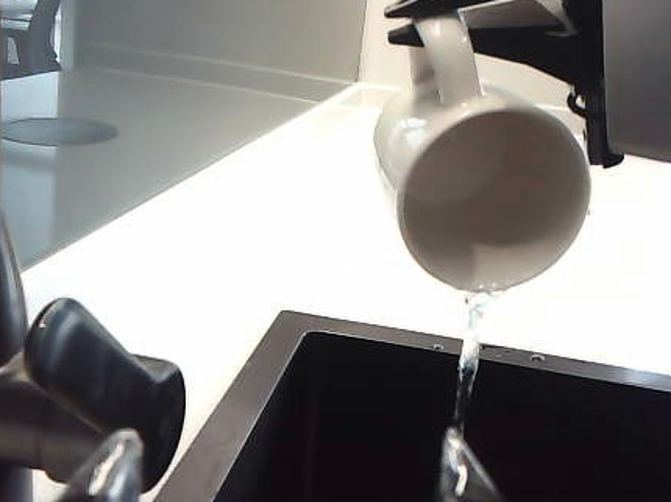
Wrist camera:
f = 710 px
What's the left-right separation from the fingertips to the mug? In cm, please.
7 cm to the right
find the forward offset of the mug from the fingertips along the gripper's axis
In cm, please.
24 cm
